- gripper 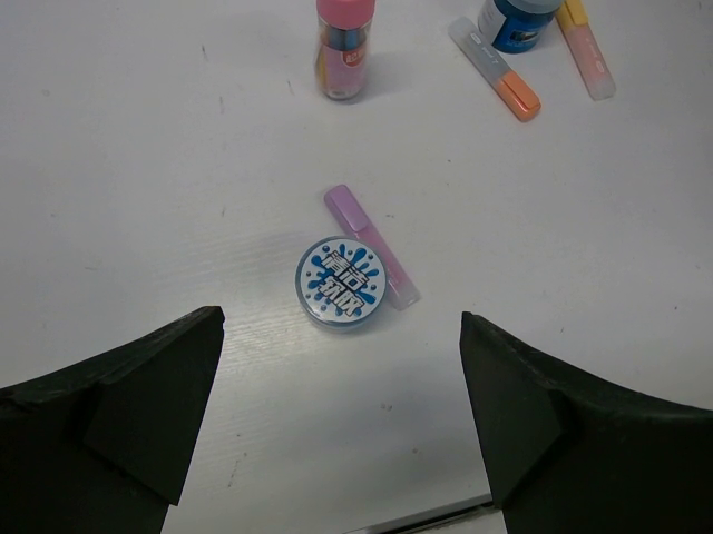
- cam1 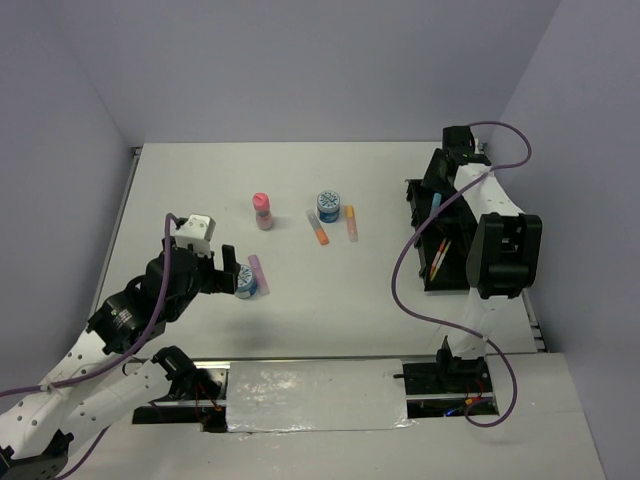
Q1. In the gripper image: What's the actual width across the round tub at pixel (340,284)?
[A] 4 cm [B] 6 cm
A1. B

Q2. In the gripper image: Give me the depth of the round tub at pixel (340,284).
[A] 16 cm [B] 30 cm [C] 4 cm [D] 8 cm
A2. B

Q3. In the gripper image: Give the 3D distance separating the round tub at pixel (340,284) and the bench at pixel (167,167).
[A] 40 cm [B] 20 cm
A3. B

